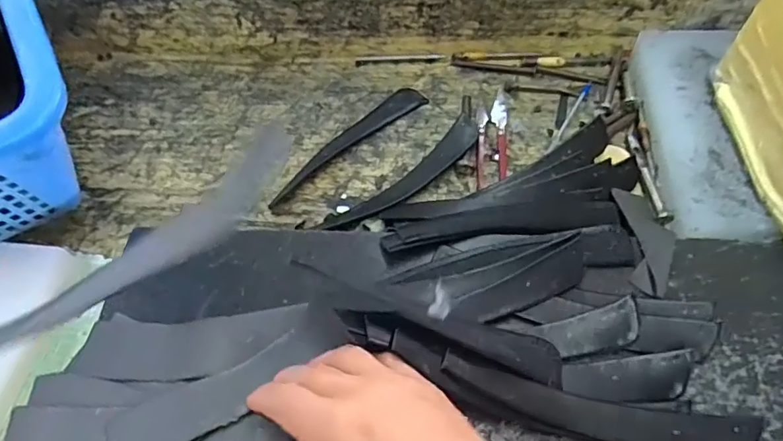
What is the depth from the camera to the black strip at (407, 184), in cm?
40.3
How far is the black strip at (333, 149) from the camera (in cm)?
42.9
